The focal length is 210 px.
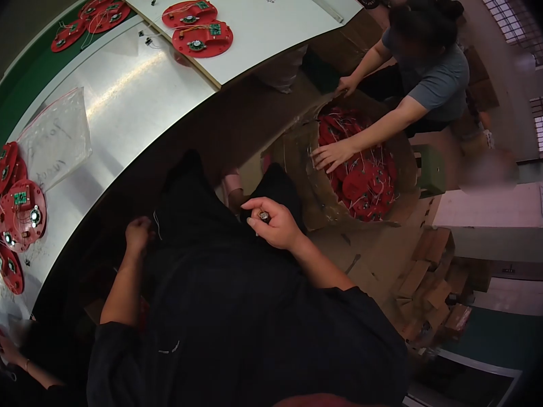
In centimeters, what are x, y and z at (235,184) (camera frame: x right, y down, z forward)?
(-17.8, -9.2, 102.2)

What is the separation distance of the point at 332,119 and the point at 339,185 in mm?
300

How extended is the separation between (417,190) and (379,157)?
0.944ft

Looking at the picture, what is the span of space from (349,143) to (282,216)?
16.39 inches

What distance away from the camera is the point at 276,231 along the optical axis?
1.173ft

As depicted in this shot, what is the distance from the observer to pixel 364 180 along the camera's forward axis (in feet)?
2.730

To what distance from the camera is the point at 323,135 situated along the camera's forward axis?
2.668 ft

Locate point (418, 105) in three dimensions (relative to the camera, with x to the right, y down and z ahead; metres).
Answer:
(0.465, -0.300, 0.481)

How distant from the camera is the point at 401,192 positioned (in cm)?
100.2

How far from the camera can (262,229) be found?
1.179 ft

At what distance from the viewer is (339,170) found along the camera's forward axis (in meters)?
0.842

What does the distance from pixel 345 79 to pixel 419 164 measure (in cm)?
77.8

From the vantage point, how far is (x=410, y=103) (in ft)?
1.602

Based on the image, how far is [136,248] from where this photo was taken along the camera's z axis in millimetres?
411

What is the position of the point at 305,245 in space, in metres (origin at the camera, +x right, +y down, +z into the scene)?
(0.063, 0.078, 0.384)

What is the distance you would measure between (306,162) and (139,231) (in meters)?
0.587

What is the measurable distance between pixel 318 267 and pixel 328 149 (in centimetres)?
41.9

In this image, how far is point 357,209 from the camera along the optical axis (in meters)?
0.877
